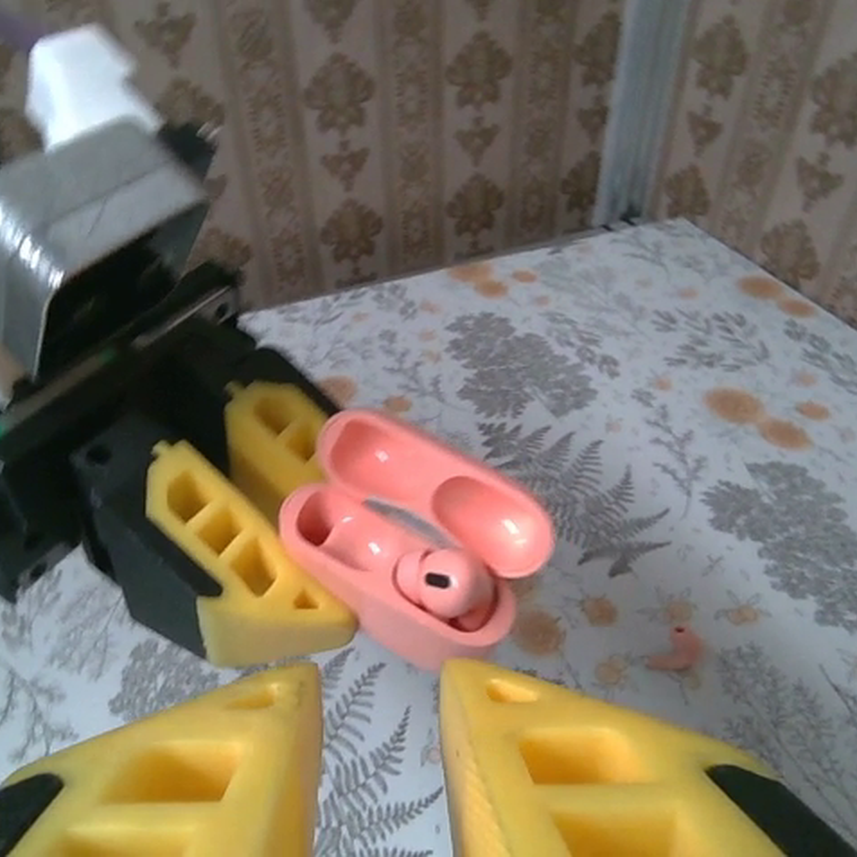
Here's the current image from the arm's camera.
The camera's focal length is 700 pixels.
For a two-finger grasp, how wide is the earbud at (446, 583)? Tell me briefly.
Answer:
The width across the earbud at (446, 583) works out to 0.015 meters.
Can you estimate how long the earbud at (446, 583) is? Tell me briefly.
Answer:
In the real world, the longest dimension of the earbud at (446, 583) is about 0.023 meters.
